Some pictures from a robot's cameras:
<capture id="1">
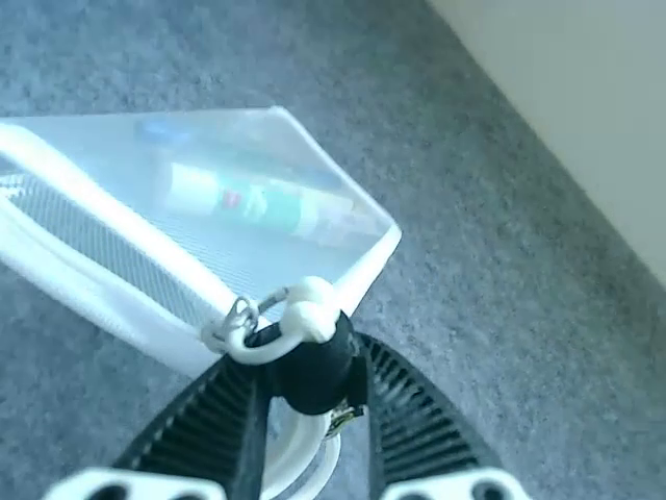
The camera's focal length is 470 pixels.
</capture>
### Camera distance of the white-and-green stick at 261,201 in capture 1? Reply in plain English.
It's roughly 10.5 inches from the lens.

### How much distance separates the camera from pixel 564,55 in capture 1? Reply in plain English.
It's about 16.5 inches away.

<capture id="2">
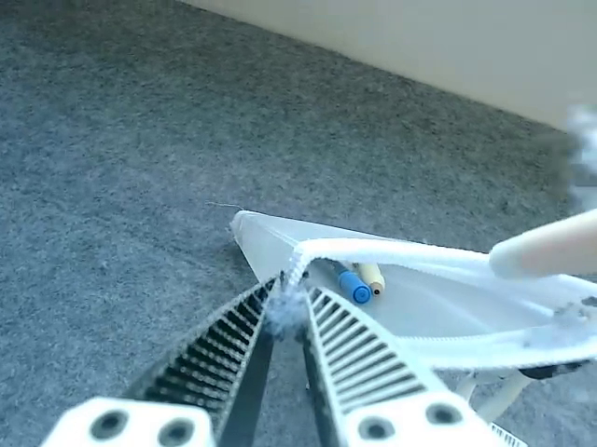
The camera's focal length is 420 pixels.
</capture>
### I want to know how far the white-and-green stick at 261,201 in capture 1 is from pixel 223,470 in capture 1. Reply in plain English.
I'd say 7.9 inches.

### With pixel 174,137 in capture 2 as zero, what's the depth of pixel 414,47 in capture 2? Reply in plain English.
Estimated 2.3 inches.

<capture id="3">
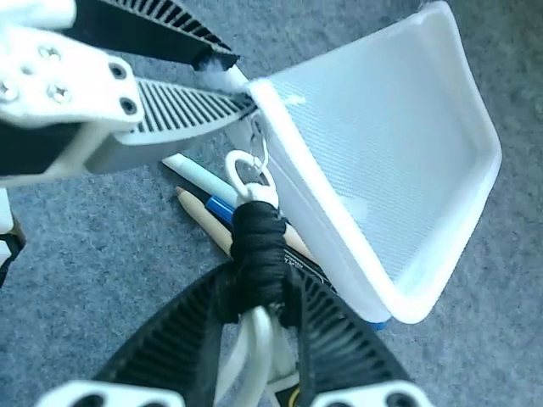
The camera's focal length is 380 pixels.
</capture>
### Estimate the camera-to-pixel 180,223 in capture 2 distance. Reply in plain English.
Estimated at 12.8 inches.

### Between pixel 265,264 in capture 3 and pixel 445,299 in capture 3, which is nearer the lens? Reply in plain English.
Pretty sure it's pixel 265,264 in capture 3.

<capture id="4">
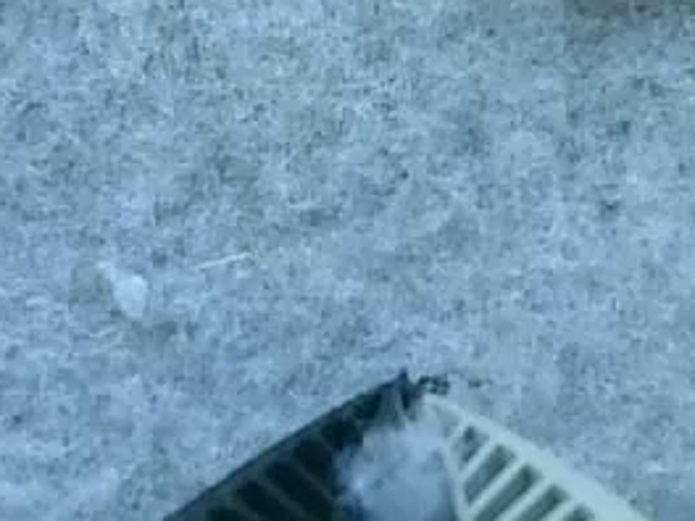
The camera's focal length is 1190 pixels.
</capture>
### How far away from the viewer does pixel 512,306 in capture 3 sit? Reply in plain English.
It's about 10.8 inches away.

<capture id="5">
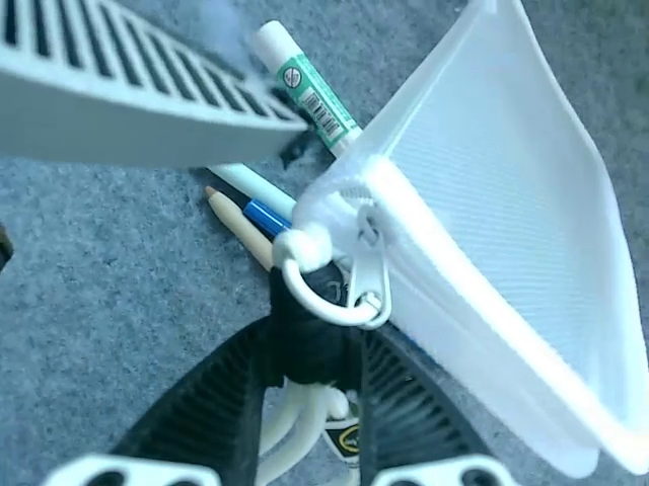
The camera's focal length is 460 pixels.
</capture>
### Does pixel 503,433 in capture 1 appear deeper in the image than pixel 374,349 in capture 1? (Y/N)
Y.

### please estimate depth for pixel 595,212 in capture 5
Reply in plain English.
The camera is 10.5 inches from pixel 595,212 in capture 5.

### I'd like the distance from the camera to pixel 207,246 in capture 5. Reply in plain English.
Maybe 9.0 inches.

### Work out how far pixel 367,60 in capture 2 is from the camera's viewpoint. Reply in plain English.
I'd say 17.9 inches.

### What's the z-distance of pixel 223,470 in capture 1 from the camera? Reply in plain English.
Approximately 3.1 inches.

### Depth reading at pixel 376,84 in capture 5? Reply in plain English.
About 9.9 inches from the camera.

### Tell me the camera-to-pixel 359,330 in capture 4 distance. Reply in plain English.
5.5 inches or so.

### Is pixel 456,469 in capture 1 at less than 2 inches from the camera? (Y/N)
N.

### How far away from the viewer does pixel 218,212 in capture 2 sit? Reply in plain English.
Close to 13.2 inches.

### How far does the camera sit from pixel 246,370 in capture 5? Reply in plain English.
Depth: 4.1 inches.

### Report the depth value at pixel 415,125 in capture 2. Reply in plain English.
About 16.4 inches from the camera.

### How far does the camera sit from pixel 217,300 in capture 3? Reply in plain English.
That's 4.2 inches.

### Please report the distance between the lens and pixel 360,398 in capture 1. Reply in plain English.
Somewhere near 4.1 inches.

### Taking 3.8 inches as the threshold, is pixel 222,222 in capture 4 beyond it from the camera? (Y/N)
Y.

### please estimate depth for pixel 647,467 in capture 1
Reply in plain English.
Around 12.4 inches.

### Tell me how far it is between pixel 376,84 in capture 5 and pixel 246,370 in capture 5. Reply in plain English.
My estimate is 7.6 inches.

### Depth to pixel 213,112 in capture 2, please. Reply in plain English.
I'd say 15.4 inches.

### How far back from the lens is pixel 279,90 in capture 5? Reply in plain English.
Depth: 9.5 inches.

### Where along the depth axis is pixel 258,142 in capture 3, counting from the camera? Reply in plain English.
Estimated at 6.2 inches.

